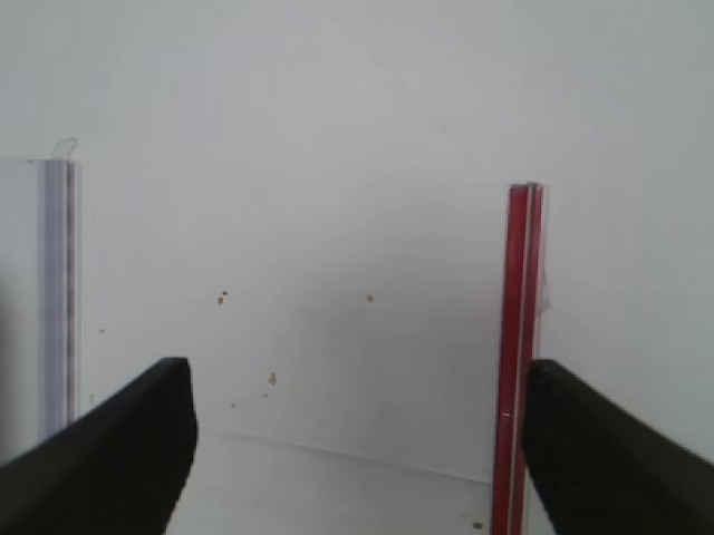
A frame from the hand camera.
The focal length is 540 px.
camera range to the spot at pixel (x=16, y=212) (mm): 201
depth at the spot at pixel (x=677, y=278) (mm): 177
the spot at pixel (x=301, y=516) distance from viewpoint (mm): 197
the spot at pixel (x=31, y=333) distance to camera (mm): 203
the spot at pixel (x=29, y=54) depth value (mm): 196
